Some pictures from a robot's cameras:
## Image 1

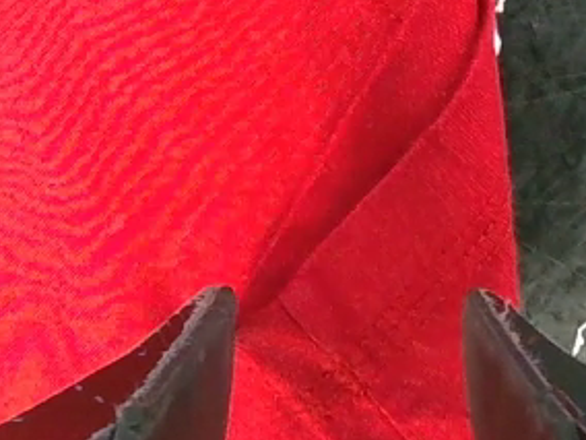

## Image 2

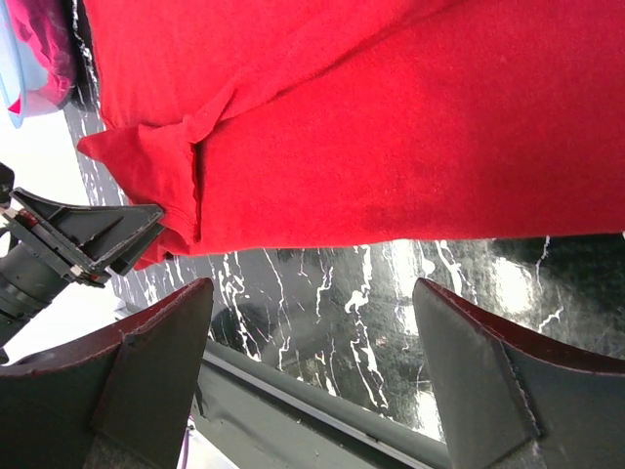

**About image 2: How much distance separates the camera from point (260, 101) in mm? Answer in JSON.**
{"estimate_mm": 241}

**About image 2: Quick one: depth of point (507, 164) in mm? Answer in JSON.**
{"estimate_mm": 143}

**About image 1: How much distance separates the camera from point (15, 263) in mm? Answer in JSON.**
{"estimate_mm": 170}

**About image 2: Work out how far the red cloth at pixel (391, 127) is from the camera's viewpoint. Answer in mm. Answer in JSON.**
{"estimate_mm": 178}

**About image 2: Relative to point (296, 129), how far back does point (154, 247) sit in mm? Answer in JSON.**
{"estimate_mm": 197}

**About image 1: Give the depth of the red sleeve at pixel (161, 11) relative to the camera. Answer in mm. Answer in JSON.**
{"estimate_mm": 156}

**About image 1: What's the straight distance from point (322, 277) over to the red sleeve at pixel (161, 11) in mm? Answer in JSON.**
{"estimate_mm": 60}

